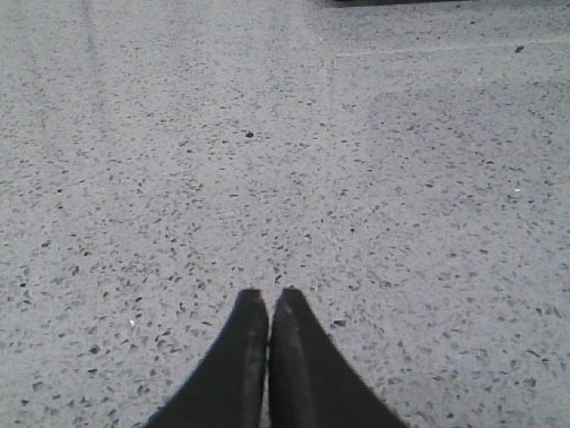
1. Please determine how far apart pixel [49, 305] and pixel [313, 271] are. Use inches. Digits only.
3.4
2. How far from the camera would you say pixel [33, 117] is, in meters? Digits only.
0.274
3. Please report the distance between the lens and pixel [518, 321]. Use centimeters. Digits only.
17.2
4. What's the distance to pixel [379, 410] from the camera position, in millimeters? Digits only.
74
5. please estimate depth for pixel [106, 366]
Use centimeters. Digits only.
16.1
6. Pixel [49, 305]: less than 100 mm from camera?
no
